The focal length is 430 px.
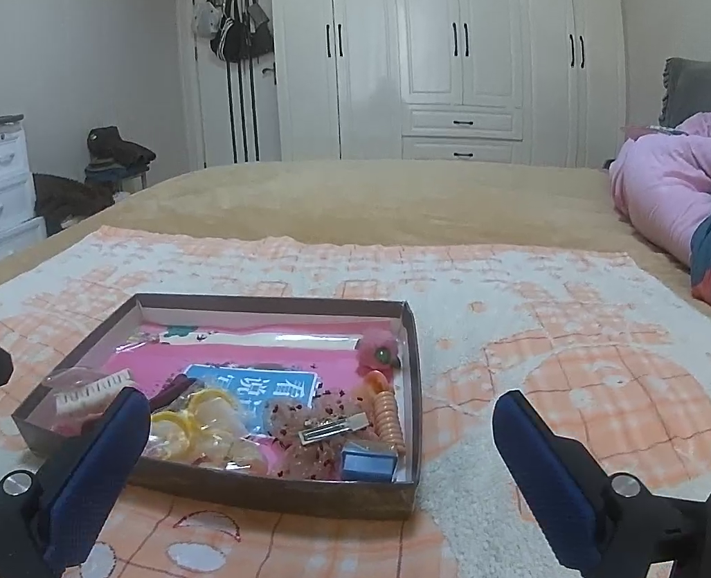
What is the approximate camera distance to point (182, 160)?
3213 mm

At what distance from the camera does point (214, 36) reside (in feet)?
9.192

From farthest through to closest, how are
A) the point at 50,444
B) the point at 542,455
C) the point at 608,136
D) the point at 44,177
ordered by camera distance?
1. the point at 608,136
2. the point at 44,177
3. the point at 50,444
4. the point at 542,455

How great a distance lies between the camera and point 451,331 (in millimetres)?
424

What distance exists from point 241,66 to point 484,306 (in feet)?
10.526

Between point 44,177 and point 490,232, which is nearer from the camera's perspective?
point 490,232

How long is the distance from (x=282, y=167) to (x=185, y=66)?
2251 millimetres

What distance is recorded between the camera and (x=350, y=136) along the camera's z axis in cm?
260.6

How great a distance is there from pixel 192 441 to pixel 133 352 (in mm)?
183

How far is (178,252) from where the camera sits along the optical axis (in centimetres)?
66.8

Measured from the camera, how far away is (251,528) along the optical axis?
226 mm

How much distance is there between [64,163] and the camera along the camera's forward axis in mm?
1891

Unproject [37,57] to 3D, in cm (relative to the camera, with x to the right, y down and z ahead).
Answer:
(-163.5, -120.9, 150.2)

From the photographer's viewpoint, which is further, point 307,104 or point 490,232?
point 307,104

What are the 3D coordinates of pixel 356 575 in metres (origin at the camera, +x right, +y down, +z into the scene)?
(0.004, 0.157, 0.195)

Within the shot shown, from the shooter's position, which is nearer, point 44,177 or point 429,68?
point 44,177

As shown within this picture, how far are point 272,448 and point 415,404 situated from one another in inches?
4.20

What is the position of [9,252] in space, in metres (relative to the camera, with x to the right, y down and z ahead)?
(-1.324, -0.133, 1.233)

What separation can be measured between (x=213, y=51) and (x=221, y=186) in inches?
93.40

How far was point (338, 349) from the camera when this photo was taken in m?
0.406

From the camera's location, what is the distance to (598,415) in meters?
0.299

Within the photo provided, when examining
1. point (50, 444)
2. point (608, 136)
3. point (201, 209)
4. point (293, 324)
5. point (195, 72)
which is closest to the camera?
point (50, 444)

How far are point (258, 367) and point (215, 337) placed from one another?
7.3 centimetres
